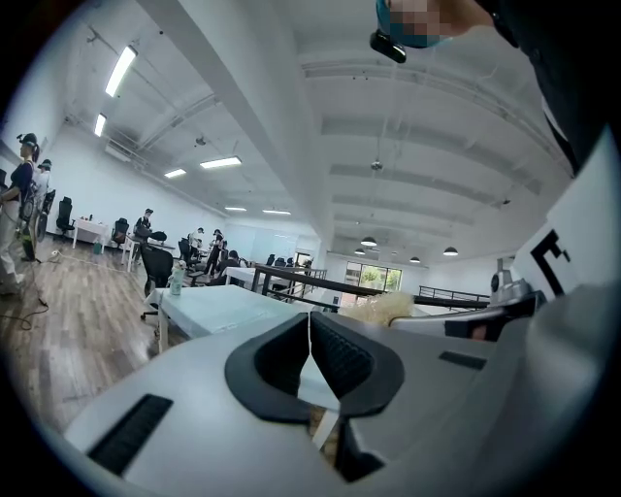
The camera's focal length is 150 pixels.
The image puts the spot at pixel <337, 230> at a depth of 6.59 meters.
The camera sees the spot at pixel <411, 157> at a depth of 2.56 meters.
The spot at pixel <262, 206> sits 6.00 meters from the camera.
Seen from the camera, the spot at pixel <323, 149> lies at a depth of 2.97 meters.
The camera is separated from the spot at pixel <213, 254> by 3.75 meters.
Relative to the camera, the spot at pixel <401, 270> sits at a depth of 6.02 meters.
